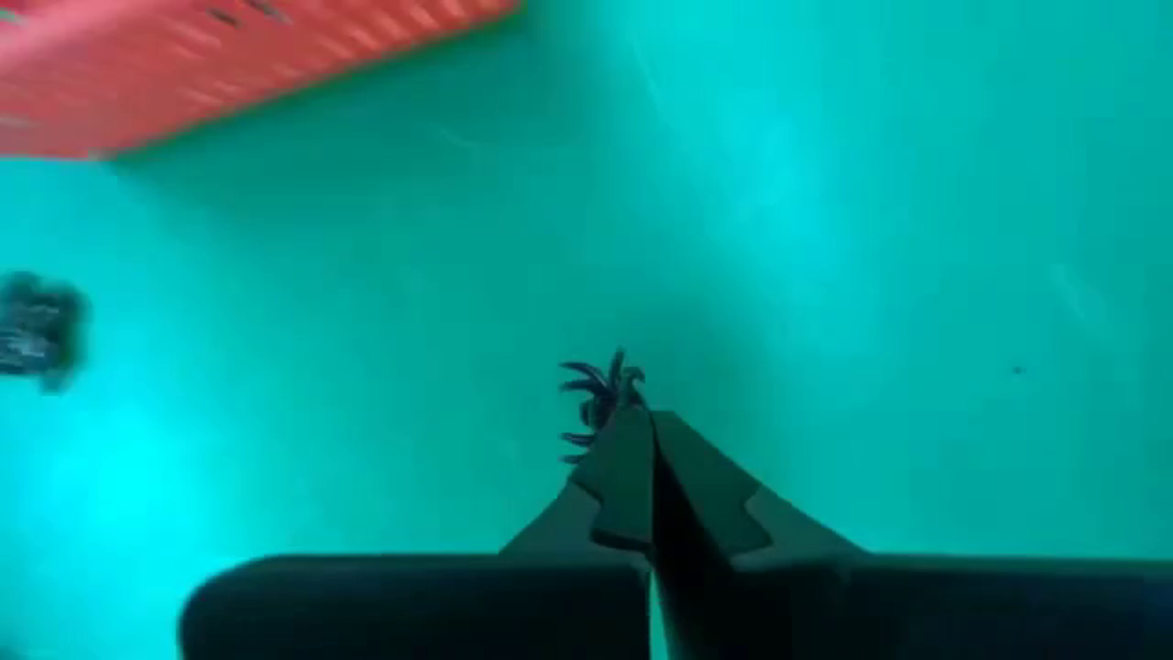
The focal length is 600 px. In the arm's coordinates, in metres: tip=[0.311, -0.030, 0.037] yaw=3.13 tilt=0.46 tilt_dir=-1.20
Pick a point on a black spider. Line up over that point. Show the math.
Black spider: at (596, 389)
Spot straight below the gripper: (661, 424)
Offset right in the image ≈ -0.015 m
Offset up in the image ≈ 0.007 m
Image right, in the arm's axes = (cos(yaw), sin(yaw)) = (cos(3.13), sin(3.13)) = (-1.000, 0.012)
Image up, in the arm's axes = (-sin(yaw), cos(yaw)) = (-0.012, -1.000)
Move = offset right × image right + offset up × image up = -0.015 × (-1.000, 0.012) + 0.007 × (-0.012, -1.000) = (0.015, -0.007) m
Goal = tip + move = (0.311, -0.030) + (0.015, -0.007) = (0.326, -0.037) m
Length of the move = √(0.015² + (-0.007)²) = 0.017 m
Lined up before moving (within 0.02 m)? 0.017 < 0.02, so yes
